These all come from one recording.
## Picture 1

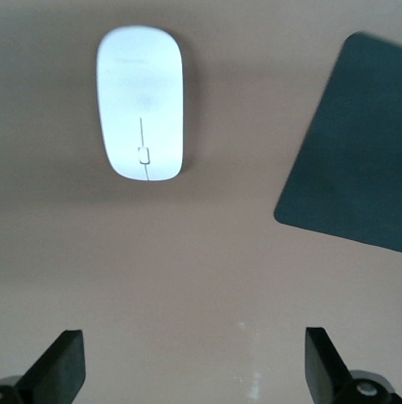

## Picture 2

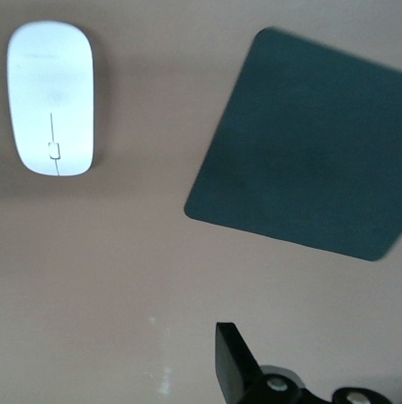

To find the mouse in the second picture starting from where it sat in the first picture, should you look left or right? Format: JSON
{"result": "left"}
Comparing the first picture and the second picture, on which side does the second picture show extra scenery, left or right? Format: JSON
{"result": "right"}
